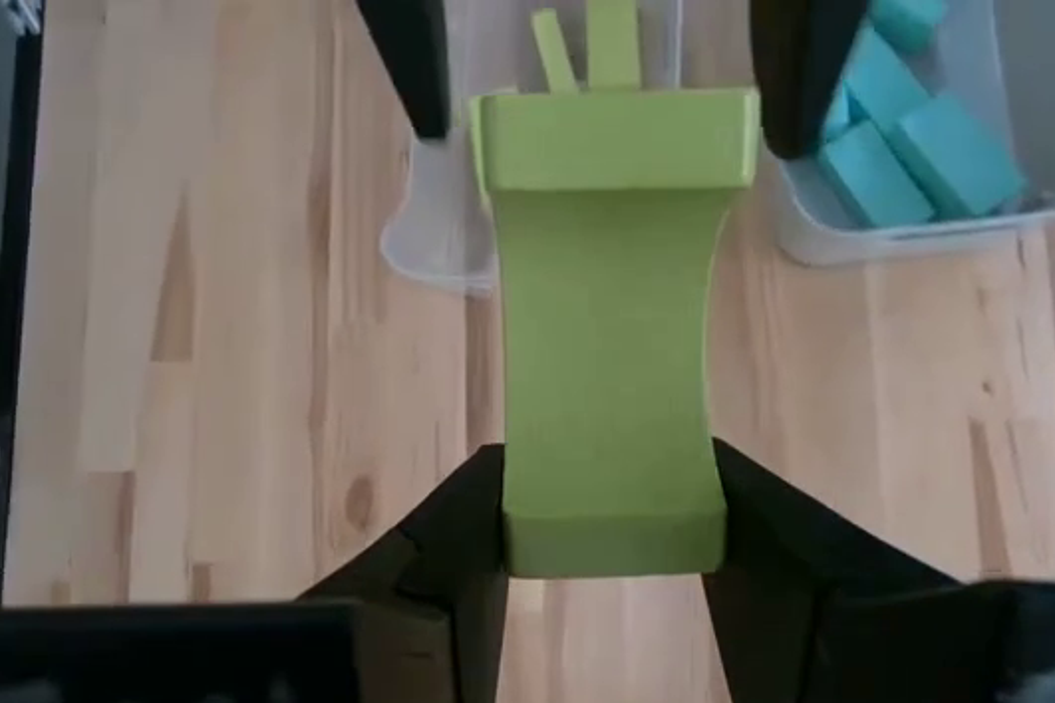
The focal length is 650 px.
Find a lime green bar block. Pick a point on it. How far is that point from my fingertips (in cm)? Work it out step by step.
Where the fingertips would meet: at (600, 469), depth ≈ 10.9 cm
Lime green bar block: at (614, 167), depth ≈ 6.9 cm
Forward = object depth − fingertip depth = 6.9 − 10.9 = -4.0 cm
Right of the fingertips ≈ -0.2 cm
Down from the fingertips ≈ -3.9 cm
Straight-line distance = √(forward² + right² + down²) = √((-4.0)² + (-0.2)² + (-3.9)²) = 5.6 cm
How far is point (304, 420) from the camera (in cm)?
39.6
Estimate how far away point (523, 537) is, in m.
0.08
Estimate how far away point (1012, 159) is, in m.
0.33
